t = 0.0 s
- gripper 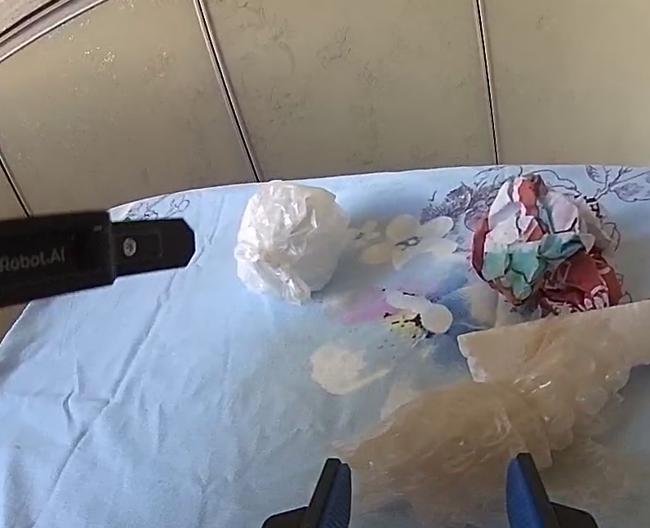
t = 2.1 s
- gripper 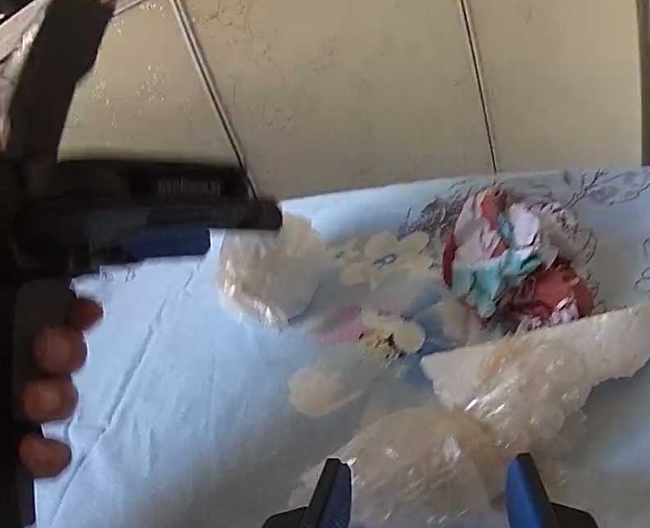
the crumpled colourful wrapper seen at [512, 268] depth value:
180 mm.
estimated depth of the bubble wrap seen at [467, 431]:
140 mm.
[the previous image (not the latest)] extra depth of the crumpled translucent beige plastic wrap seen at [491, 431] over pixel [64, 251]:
21 mm.
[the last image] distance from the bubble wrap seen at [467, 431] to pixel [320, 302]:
147 mm.
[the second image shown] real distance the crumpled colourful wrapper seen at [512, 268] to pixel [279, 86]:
629 mm.
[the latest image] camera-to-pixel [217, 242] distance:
370 mm.
